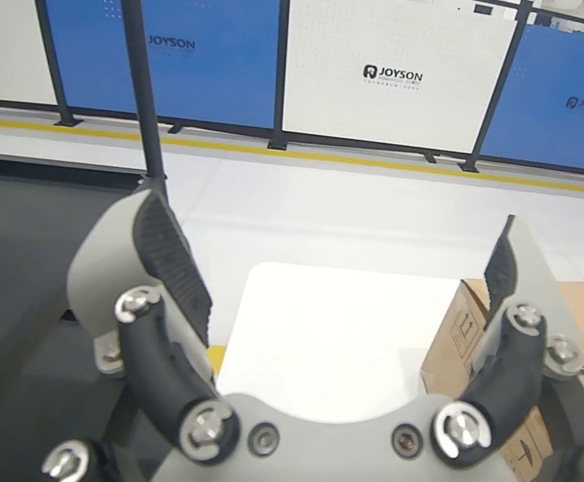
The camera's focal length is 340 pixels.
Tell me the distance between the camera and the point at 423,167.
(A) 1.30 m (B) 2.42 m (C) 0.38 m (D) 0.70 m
B
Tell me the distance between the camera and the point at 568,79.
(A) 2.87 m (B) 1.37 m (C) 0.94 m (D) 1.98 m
D
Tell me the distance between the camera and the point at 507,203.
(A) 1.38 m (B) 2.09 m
B
